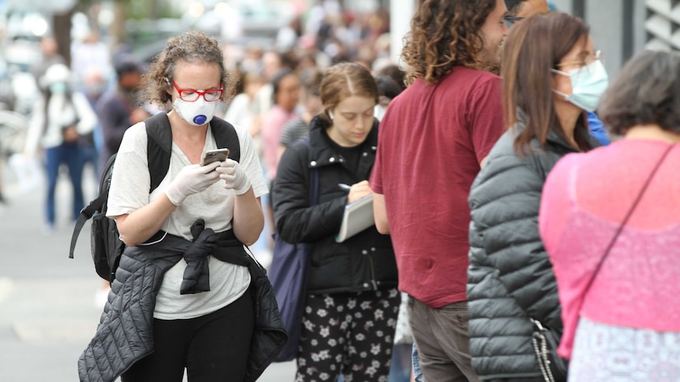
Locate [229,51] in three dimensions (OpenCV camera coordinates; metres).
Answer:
(-2.21, -2.78, 41.41)

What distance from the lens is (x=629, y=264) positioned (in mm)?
5207

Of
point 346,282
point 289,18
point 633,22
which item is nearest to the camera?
point 346,282

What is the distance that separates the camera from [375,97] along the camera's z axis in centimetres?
986

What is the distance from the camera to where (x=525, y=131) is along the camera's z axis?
5.98m

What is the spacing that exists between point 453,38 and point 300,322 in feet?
8.98

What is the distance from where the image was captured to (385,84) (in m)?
11.2

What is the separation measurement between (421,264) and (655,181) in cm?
235

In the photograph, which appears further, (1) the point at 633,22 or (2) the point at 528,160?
(1) the point at 633,22

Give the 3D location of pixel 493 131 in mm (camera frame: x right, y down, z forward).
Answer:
(515, -198, 6969)

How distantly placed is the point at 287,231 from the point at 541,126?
152 inches

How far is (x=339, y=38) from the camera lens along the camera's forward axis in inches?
2076

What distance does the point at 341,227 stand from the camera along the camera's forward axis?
9.49 meters

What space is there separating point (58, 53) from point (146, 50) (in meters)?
12.1

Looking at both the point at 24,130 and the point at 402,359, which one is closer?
the point at 402,359

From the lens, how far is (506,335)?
19.7 feet

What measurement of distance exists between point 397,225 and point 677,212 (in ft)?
8.86

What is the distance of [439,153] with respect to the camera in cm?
727

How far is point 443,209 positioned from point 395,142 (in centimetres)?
58

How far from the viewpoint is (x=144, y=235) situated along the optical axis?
24.8 feet

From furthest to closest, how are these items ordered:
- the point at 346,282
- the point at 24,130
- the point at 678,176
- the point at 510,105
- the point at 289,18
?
the point at 289,18 → the point at 24,130 → the point at 346,282 → the point at 510,105 → the point at 678,176

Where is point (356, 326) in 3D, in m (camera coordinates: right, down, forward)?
(0.08, 0.64, 9.80)

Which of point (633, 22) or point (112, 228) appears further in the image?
point (633, 22)
